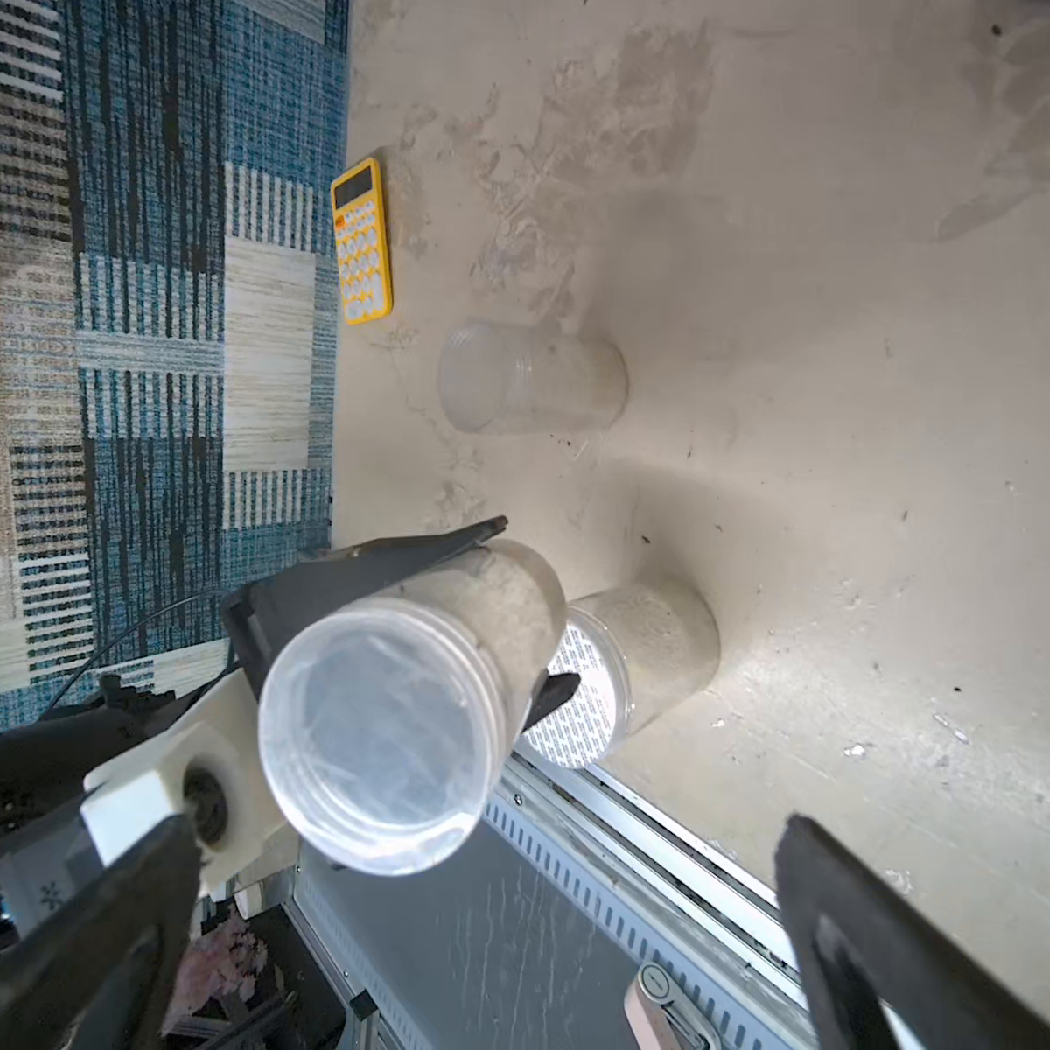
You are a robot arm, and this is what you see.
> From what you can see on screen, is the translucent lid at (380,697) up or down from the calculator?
Down.
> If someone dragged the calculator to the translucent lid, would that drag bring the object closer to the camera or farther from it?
Closer.
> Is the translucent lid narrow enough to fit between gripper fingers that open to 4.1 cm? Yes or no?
No.
